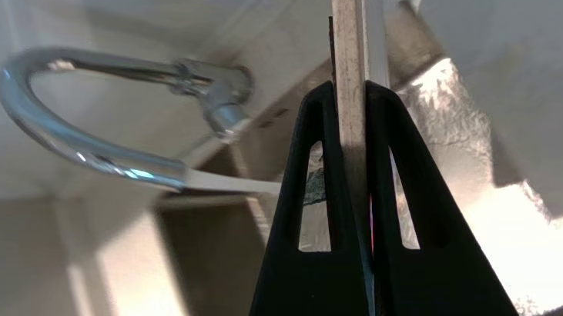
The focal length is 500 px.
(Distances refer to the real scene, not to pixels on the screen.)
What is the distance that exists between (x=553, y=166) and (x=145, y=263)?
0.65 meters

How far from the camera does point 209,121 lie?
66.9cm

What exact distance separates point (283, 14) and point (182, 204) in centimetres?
39.9

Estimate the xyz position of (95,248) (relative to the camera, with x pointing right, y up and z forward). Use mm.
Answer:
(-347, -166, 956)

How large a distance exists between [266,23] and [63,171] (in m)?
0.44

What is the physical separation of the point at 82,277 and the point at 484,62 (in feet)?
2.58

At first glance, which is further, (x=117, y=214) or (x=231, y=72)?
(x=117, y=214)

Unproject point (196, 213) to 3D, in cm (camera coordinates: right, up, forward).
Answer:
(-15.7, -10.0, 94.2)

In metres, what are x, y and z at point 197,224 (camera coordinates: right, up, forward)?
(-0.154, -0.118, 0.931)

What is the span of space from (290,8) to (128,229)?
490 mm

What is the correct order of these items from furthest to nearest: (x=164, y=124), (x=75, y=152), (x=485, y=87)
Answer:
(x=164, y=124), (x=485, y=87), (x=75, y=152)

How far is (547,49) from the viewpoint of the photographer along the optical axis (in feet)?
1.52

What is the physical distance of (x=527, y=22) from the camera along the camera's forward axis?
1.567 ft

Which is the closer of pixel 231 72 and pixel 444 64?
pixel 444 64

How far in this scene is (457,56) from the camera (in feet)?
1.73

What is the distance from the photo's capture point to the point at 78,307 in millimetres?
918

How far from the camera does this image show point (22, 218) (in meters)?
0.93

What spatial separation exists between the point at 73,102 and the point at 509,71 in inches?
21.86

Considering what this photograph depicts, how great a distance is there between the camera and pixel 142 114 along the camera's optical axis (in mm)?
779

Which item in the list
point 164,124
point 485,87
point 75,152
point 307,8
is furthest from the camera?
point 164,124

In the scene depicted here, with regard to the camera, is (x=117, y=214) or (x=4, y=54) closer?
(x=4, y=54)

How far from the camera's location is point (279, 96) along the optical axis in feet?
2.27

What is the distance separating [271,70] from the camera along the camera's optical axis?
2.298 feet
